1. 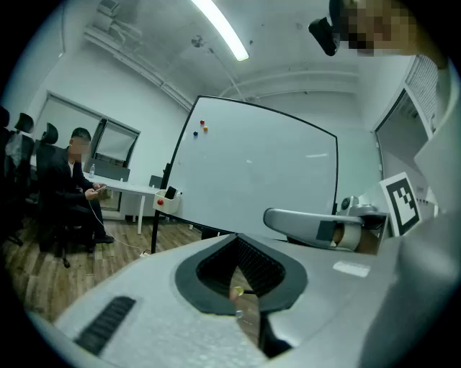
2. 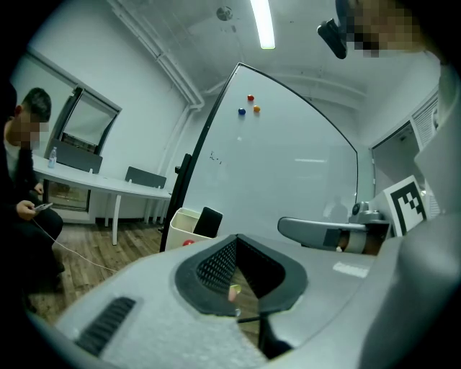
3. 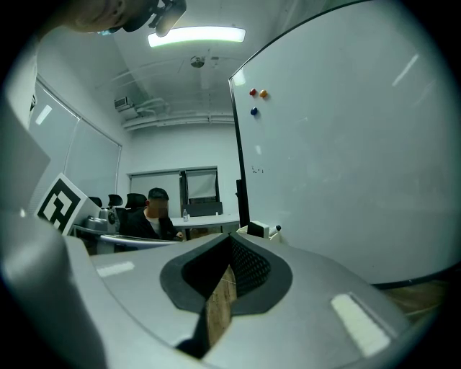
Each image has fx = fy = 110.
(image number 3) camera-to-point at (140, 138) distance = 81.0 inches
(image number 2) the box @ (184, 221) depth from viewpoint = 10.8 inches
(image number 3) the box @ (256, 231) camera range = 9.4 inches
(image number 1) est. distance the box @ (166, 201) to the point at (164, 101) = 100.4 inches
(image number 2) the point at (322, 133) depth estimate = 19.2 inches
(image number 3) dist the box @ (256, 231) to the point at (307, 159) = 8.4 inches
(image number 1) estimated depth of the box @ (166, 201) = 20.5 inches
